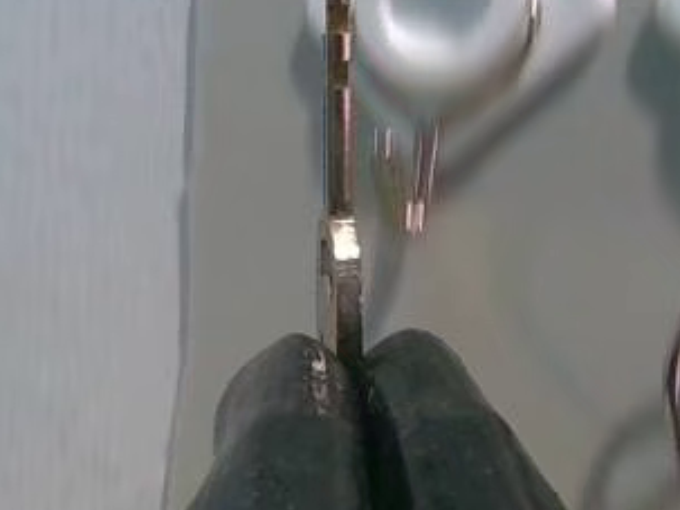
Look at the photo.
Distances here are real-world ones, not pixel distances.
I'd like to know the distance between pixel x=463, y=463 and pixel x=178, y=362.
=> 4.9 in
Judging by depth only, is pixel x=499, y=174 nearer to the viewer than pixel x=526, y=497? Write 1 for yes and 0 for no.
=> 0
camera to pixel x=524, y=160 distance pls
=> 6.2 in
